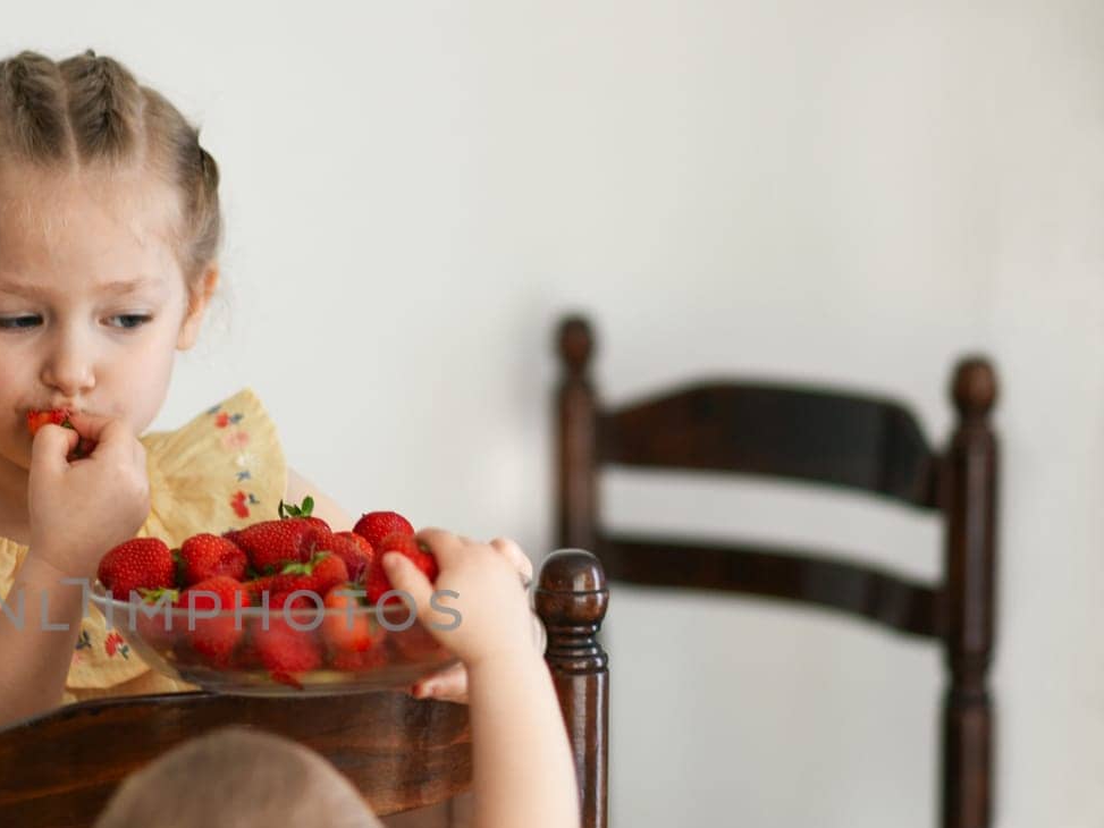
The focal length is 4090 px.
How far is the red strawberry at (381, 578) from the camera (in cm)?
202.1
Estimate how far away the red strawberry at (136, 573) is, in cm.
208.5
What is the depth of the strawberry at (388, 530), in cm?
209.8
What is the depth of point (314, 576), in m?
2.05
